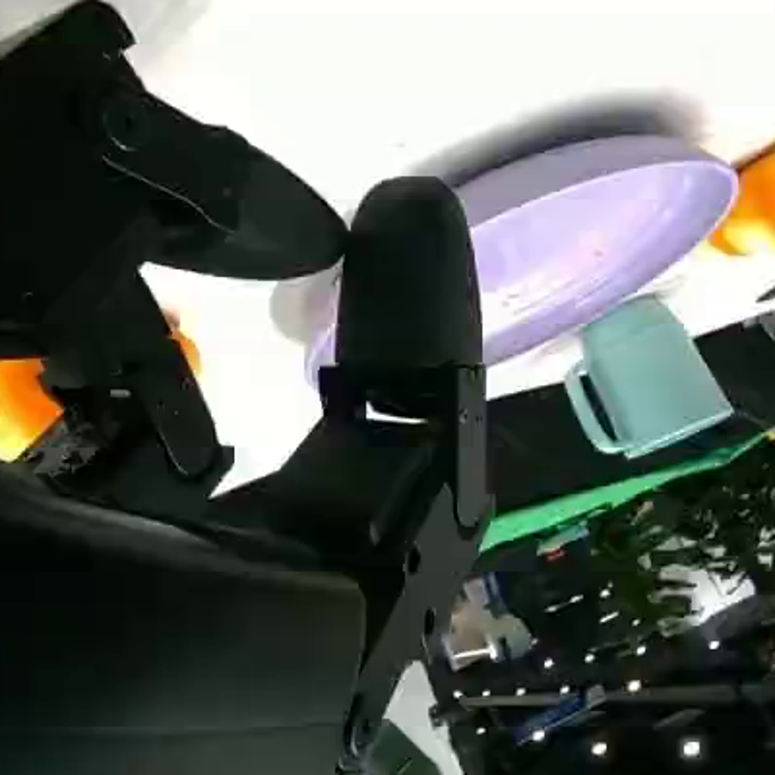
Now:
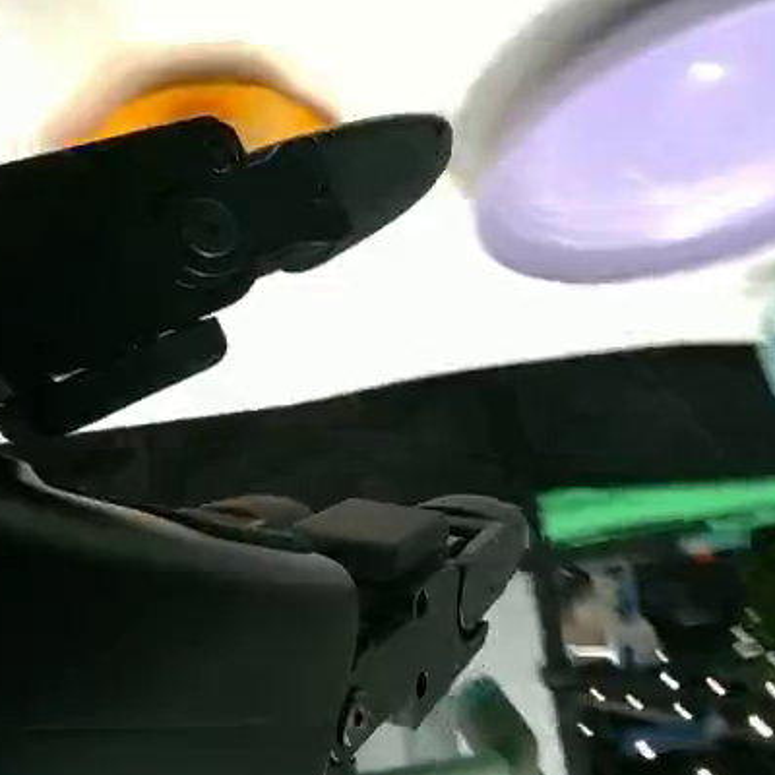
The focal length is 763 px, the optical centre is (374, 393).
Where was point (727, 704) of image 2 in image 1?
[599, 670]
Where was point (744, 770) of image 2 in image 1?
[624, 729]
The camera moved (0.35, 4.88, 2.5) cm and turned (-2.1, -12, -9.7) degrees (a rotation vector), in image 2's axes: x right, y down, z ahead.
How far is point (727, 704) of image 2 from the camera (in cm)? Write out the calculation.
Same point in image 1: (599, 670)
Lens distortion: small
Without the rotation = (599, 670) rotated by (2.1, 12, 9.7) degrees = (728, 710)
Shift in y = 710 − 704 = 6 px, too small to triangulate
Estimated depth ≈ 401.3 cm
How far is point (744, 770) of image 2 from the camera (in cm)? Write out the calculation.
Same point in image 1: (624, 729)
Lens distortion: small
Without the rotation = (624, 729) rotated by (2.1, 12, 9.7) degrees = (745, 778)
Shift in y = 778 − 770 = 8 px, too small to triangulate
Estimated depth ≈ 391.3 cm
